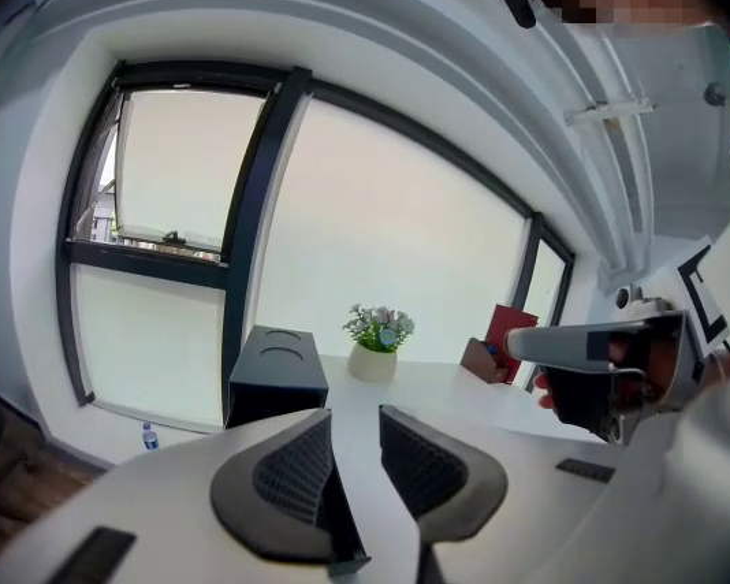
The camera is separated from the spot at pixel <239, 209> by 618 millimetres.
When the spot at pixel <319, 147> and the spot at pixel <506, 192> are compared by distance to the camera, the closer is the spot at pixel <319, 147>.
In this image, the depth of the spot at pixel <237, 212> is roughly 626 millimetres.
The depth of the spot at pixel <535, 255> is 1249 millimetres.
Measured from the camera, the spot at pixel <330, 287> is 878 millimetres away.
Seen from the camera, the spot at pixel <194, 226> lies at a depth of 770 millimetres.
